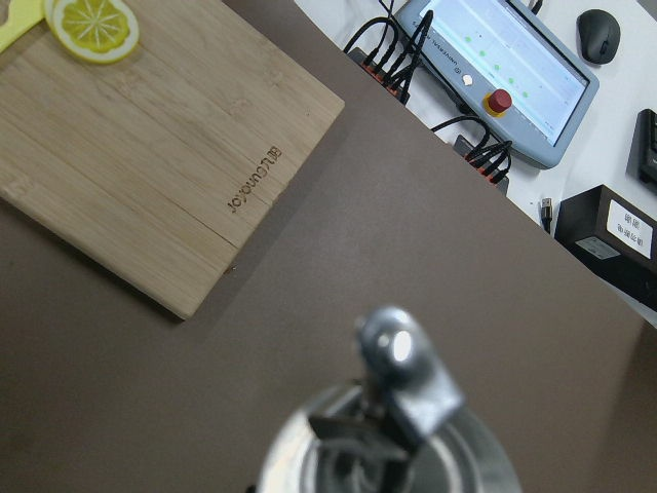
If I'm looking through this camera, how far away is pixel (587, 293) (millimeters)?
509
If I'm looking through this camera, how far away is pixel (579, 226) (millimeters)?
617
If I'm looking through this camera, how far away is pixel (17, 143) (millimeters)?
321
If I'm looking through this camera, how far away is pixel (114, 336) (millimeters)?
328
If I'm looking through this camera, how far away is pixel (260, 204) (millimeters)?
376
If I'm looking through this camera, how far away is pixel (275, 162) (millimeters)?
390
